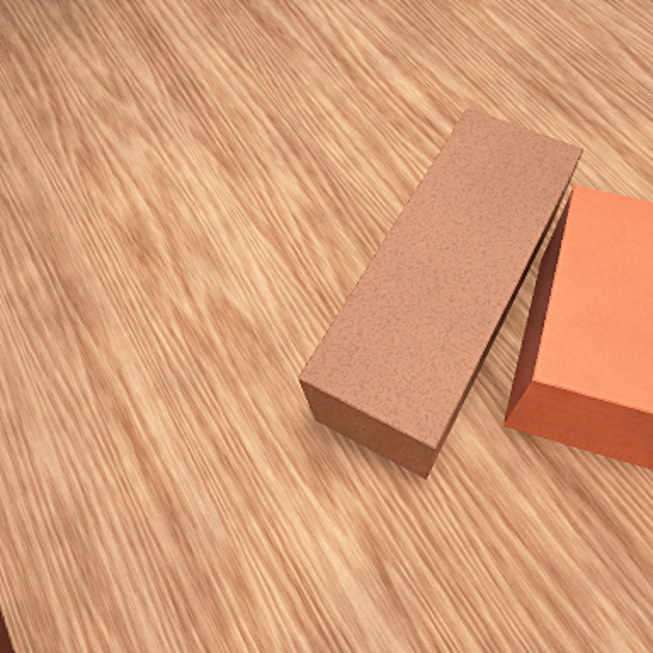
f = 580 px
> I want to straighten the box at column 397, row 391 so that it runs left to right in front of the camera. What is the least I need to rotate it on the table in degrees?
~60°.
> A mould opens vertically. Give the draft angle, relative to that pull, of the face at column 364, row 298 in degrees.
~90°.
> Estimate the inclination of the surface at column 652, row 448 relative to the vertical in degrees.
~0°.
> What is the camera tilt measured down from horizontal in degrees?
~64°.
